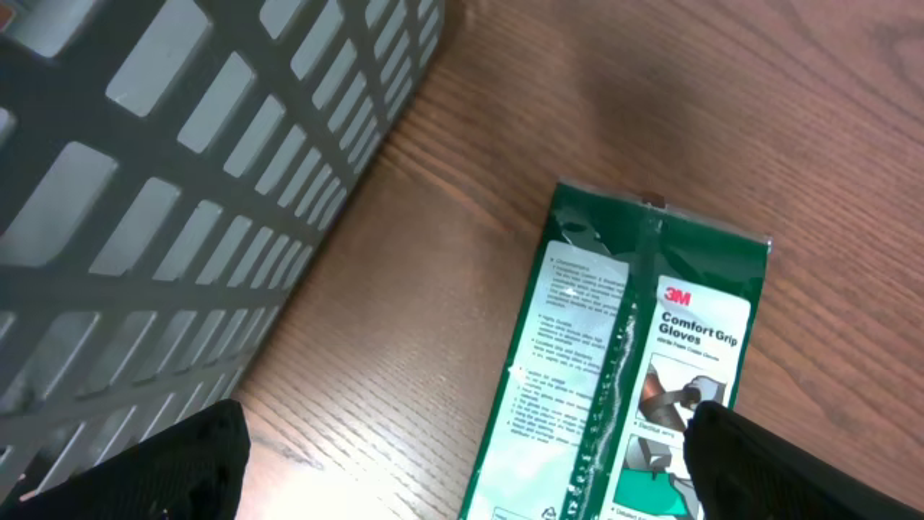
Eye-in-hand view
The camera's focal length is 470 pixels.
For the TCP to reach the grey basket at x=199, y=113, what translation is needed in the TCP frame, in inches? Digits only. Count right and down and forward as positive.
[-2.5, -2.1, 1.8]

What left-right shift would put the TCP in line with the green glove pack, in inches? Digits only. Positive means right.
4.1

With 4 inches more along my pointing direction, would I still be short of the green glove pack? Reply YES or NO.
YES

